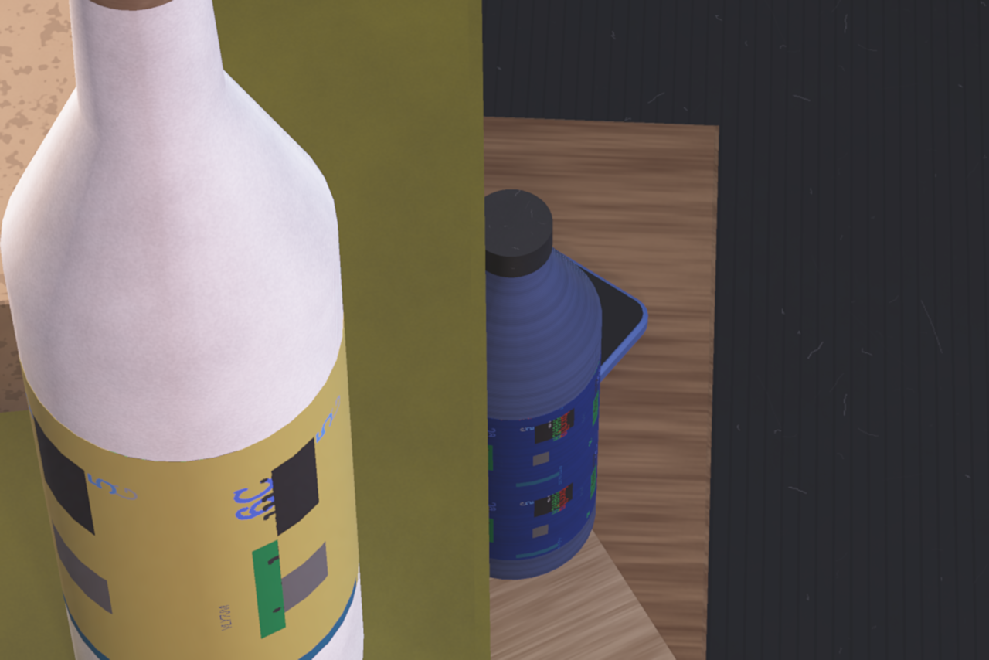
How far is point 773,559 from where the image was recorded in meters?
2.451

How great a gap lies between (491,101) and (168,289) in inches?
71.23

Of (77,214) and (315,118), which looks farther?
(315,118)

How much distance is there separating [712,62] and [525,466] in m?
1.222

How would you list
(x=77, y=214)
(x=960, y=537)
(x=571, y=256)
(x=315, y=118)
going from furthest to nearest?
(x=960, y=537) > (x=571, y=256) > (x=315, y=118) > (x=77, y=214)

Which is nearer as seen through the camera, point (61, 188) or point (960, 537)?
point (61, 188)

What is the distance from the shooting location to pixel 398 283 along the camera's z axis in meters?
1.106

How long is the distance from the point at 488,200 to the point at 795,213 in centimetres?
120.4

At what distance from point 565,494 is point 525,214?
145 millimetres

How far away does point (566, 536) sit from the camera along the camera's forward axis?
1538 millimetres

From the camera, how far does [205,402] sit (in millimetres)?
877

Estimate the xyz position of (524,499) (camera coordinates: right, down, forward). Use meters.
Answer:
(0.011, 0.065, 1.501)

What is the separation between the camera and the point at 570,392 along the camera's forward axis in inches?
57.26

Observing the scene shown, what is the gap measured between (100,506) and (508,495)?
586 mm

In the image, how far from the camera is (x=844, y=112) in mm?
2649

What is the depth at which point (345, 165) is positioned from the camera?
1130mm

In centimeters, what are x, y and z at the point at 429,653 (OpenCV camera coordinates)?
(-1.7, 8.5, 103.8)

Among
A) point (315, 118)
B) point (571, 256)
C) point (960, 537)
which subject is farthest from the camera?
point (960, 537)

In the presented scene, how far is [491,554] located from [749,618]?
0.910 meters

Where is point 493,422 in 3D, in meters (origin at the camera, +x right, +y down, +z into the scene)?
(0.000, 0.034, 1.457)

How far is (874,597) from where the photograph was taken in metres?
2.435

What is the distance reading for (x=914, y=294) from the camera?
8.413 feet

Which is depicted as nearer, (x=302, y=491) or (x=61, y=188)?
(x=61, y=188)
